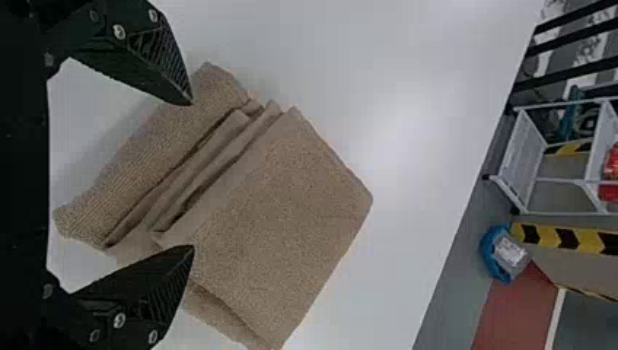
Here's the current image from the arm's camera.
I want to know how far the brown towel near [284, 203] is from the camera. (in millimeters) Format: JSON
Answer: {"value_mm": 286}
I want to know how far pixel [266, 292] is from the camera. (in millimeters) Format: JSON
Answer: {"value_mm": 267}
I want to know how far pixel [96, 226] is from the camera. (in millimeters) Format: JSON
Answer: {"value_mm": 220}
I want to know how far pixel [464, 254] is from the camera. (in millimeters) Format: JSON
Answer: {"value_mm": 1789}
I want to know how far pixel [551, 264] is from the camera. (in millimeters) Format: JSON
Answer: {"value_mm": 2059}
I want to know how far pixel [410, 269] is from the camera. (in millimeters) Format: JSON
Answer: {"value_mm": 423}
